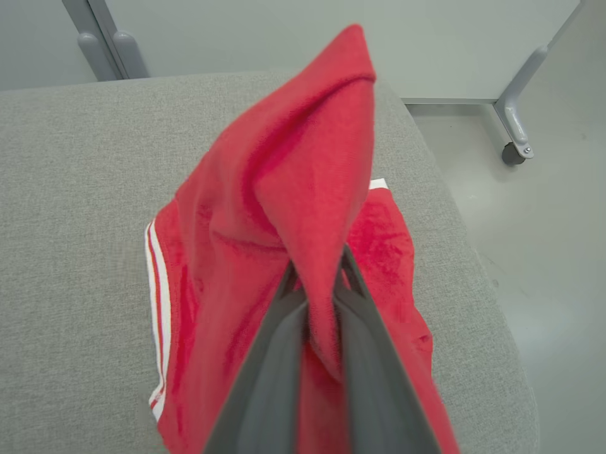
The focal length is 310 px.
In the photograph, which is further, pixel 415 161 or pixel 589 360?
pixel 589 360

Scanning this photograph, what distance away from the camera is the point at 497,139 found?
92.7cm

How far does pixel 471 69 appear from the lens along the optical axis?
31.40 inches

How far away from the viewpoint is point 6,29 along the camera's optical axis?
0.548 meters

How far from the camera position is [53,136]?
12.37 inches

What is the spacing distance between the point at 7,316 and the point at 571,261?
1.018 m

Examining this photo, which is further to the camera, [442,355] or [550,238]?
[550,238]

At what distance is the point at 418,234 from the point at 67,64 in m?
0.767

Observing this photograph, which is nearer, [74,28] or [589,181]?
[74,28]

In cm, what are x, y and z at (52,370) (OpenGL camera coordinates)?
(-18.1, -10.4, -22.2)

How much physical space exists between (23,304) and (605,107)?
1.498 metres

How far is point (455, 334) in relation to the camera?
0.862ft

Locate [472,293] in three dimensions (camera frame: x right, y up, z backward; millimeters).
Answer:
(156, -61, -283)

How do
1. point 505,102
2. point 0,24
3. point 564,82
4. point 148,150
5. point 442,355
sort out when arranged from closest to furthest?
point 442,355 < point 148,150 < point 0,24 < point 505,102 < point 564,82

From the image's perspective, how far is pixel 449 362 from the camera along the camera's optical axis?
0.252 metres

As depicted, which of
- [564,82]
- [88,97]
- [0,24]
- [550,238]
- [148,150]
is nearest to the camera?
[148,150]

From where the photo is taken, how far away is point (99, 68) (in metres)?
0.652

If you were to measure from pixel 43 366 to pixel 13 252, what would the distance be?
99 mm

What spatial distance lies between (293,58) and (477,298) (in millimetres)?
645

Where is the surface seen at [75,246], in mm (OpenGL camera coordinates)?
(-191, -16, -261)

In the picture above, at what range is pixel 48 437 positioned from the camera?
20.6 cm

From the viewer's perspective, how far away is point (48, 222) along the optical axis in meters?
0.267

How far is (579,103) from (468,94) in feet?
1.516
